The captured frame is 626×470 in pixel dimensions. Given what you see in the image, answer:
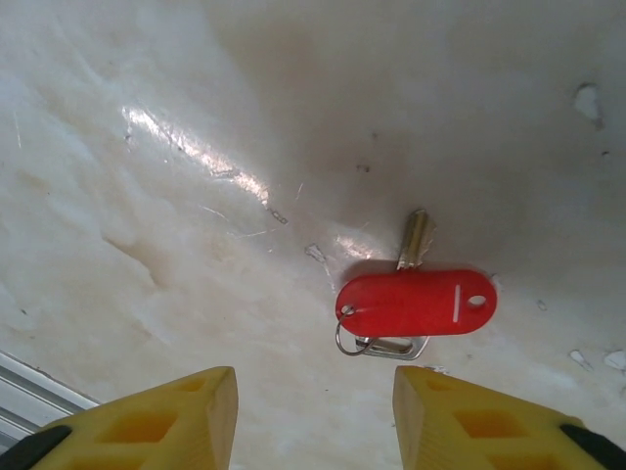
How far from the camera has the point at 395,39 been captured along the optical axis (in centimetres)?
9.3

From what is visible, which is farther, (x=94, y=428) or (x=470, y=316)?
(x=470, y=316)

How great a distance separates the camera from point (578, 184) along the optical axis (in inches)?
3.93

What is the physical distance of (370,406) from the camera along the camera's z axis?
0.145m

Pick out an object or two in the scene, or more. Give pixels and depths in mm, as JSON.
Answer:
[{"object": "key", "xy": [416, 304], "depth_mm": 117}]

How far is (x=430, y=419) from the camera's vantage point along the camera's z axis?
0.067 meters

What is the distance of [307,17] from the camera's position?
0.307 ft

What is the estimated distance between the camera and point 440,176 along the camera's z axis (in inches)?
4.13

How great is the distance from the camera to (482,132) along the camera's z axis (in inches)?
3.87

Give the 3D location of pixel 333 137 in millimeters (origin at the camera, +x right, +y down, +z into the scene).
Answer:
(5, -28, 105)

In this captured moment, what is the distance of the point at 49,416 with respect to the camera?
182mm

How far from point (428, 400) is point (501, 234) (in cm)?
5.8

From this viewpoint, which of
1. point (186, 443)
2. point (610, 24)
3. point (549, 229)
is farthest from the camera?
point (549, 229)

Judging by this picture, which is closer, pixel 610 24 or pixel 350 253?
pixel 610 24

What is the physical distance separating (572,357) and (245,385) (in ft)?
0.378

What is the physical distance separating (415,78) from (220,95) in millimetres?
52

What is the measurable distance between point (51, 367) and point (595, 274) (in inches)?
8.21

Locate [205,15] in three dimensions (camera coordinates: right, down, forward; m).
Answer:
(-0.027, -0.057, 0.097)
